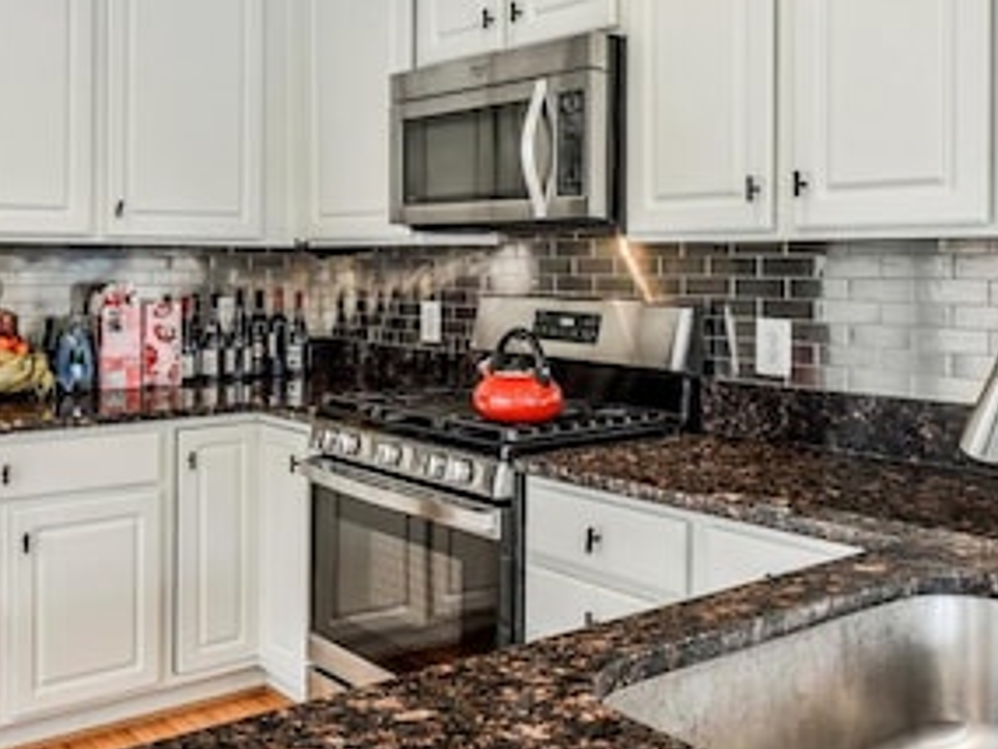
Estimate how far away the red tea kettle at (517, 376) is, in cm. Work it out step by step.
Edge pixels: (517, 327), (517, 426)
Physical size ~ 21.9 cm
Size in the image = 426 - 327 = 99 px
Focal length ~ 1160 px
Distance from the camera = focal length * physical size / size in the image = 1160 * 21.9 / 99 = 256.6 cm
